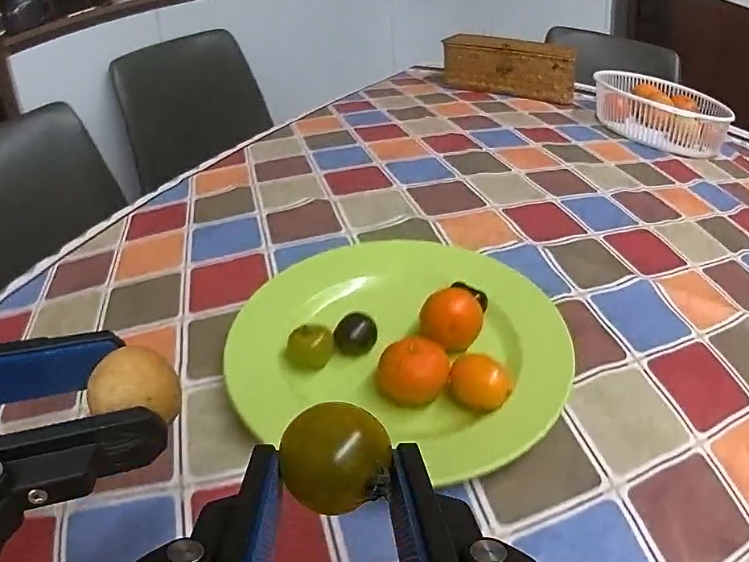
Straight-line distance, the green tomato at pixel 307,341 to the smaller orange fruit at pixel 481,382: 10.6 cm.
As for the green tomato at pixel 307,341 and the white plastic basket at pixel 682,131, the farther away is the white plastic basket.
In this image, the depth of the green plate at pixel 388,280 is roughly 37.1 cm.
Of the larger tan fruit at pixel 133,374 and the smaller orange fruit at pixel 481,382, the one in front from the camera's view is the larger tan fruit.
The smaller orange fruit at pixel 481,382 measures 3.6 cm across.
